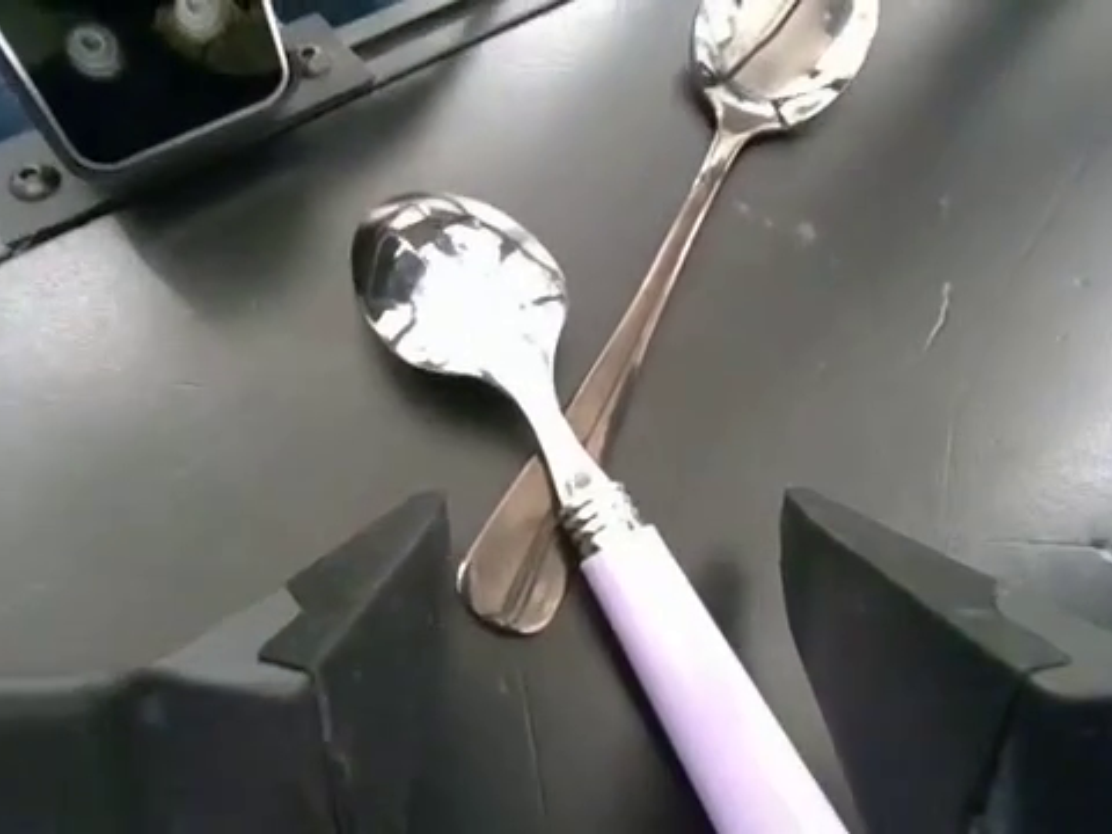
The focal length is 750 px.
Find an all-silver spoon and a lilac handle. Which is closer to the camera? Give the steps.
All-silver spoon: at (777, 47), depth: about 16.7 cm
Lilac handle: at (756, 786), depth: about 10.1 cm
Comparison: 10.1 < 16.7
Closer to the camera: lilac handle
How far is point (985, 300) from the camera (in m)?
0.155
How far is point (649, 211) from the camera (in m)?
0.159
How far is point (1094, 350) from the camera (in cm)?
15.2
